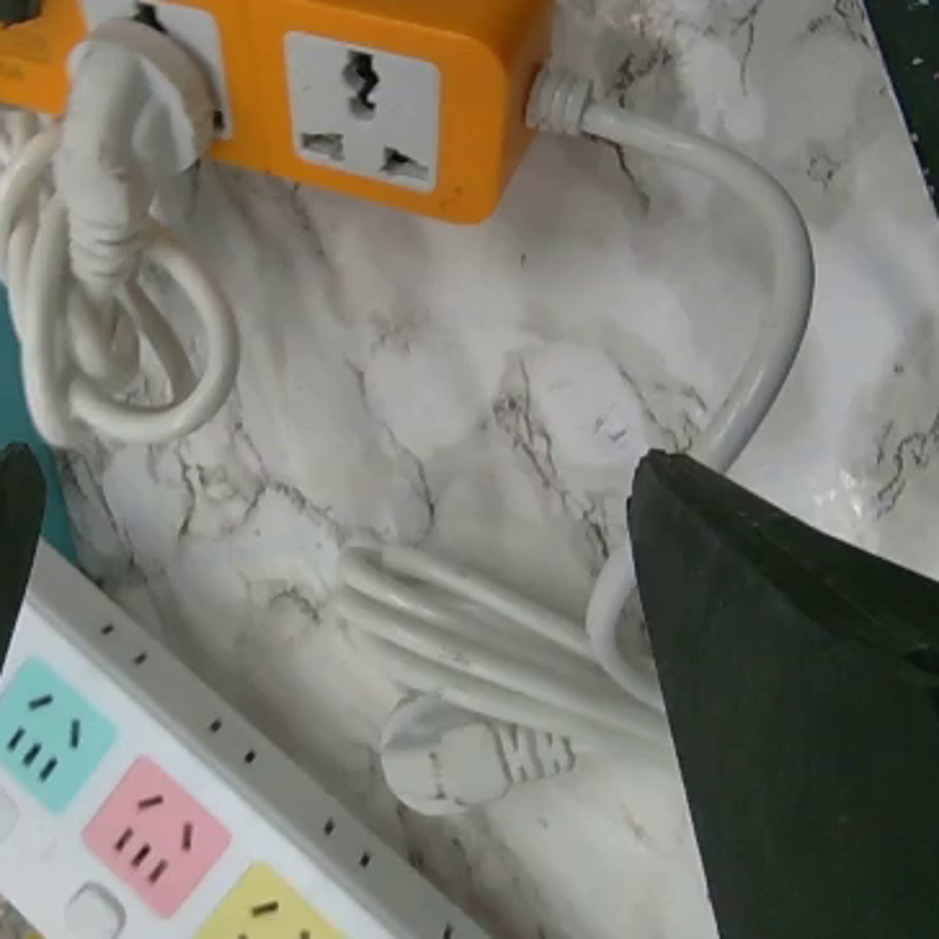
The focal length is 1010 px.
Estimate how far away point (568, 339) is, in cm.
26.8
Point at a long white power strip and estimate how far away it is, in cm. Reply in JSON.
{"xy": [132, 816], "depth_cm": 27.7}
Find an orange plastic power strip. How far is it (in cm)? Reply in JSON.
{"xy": [465, 11], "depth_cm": 19.2}
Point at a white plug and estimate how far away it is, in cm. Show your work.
Position in the image: (455, 759)
Endpoints: (459, 811), (488, 720)
Apparent span = √((488 - 459)² + (811 - 720)²) = 96 px
Real span ≈ 2.5 cm
Depth = focal length × real span / apparent span = 1010 × 2.5 / 96 = 26.3 cm
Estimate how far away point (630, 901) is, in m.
0.28
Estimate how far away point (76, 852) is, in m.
0.28
